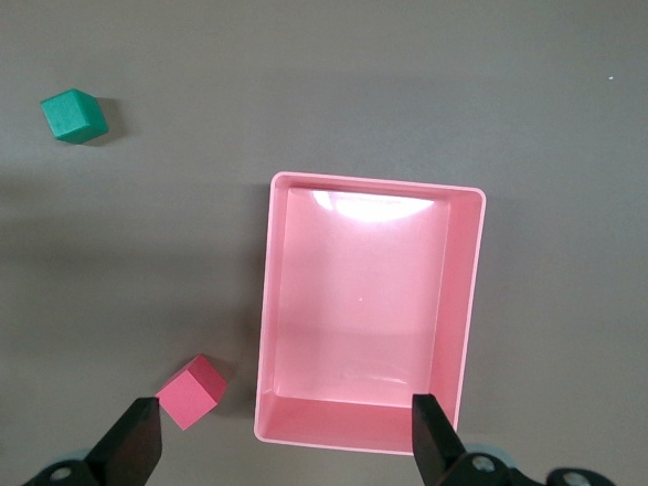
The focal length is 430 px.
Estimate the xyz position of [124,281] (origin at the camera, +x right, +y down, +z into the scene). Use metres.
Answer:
(-0.280, 0.053, 0.589)

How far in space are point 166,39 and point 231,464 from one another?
23.62 inches

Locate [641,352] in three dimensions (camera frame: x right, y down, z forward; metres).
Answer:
(0.441, 0.153, 0.595)

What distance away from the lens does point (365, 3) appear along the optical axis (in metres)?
0.548

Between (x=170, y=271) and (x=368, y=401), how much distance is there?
33.3cm

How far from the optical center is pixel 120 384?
60.6cm

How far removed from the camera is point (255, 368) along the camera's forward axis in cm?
60.1

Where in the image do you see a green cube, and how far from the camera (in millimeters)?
(73, 116), 516 millimeters

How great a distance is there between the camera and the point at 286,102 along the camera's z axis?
1.843 feet

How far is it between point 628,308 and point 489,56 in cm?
39.0

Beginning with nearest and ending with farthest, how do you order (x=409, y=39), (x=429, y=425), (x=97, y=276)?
1. (x=429, y=425)
2. (x=409, y=39)
3. (x=97, y=276)

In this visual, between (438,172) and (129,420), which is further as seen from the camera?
(438,172)

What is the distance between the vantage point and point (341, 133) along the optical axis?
56.6 cm

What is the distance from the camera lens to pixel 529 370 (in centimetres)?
60.0

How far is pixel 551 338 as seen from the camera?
59.4cm

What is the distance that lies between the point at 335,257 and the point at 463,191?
0.623ft

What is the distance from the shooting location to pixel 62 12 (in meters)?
0.550

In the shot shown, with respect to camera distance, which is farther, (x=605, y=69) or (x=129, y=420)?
(x=605, y=69)

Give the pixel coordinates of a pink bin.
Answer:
(461,312)
